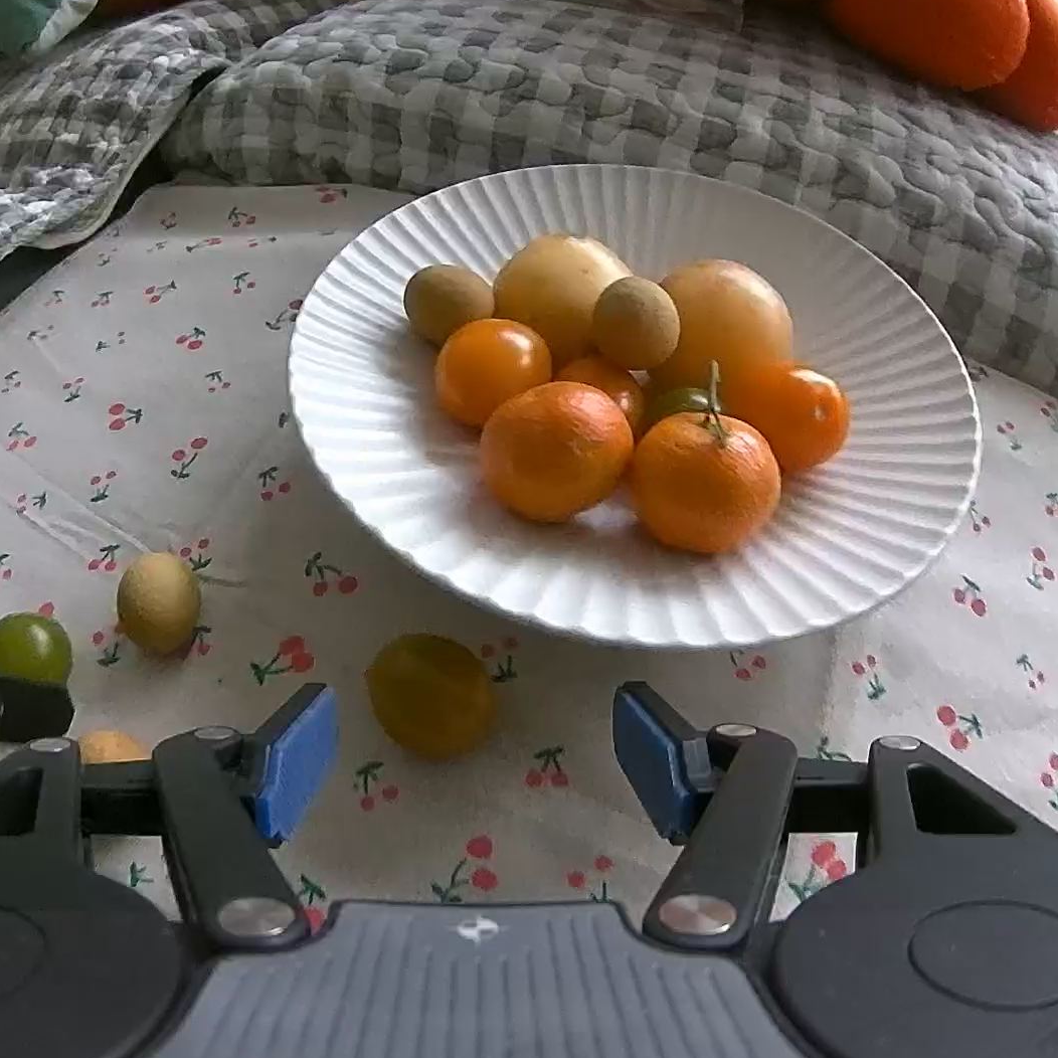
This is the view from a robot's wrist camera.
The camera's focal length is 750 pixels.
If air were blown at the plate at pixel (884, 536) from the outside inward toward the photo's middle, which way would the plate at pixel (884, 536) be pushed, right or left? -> left
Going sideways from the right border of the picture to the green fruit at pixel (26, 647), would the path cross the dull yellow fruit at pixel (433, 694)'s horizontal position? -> yes
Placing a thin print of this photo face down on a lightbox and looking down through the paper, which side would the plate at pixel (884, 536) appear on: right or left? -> left
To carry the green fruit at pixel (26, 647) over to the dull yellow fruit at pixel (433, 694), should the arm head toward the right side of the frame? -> yes
